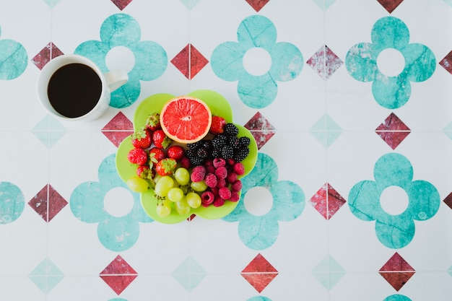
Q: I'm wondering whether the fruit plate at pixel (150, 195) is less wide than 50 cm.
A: yes
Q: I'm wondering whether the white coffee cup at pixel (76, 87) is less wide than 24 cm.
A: yes
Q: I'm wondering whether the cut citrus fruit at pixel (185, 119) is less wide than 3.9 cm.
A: no
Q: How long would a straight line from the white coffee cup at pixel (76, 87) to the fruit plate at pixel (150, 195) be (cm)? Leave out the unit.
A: 20.3
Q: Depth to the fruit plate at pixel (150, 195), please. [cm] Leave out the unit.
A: 93.3
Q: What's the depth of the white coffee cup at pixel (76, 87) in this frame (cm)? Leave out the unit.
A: 89.9
